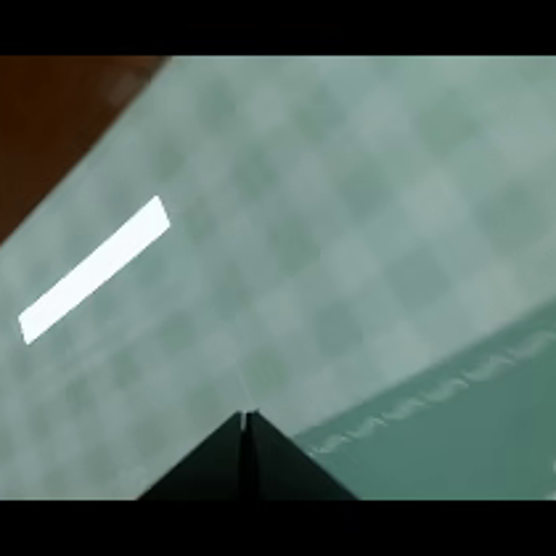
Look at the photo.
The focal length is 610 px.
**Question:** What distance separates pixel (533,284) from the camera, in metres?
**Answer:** Depth: 0.43 metres.

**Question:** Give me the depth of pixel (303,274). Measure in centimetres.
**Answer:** Roughly 52 centimetres from the viewpoint.

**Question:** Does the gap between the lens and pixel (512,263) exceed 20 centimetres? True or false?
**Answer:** True

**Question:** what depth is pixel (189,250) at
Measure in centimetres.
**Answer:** Pixel (189,250) sits about 59 centimetres away.

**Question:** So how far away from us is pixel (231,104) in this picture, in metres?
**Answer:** I'd estimate 0.58 metres.

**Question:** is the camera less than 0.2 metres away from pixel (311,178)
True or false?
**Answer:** False

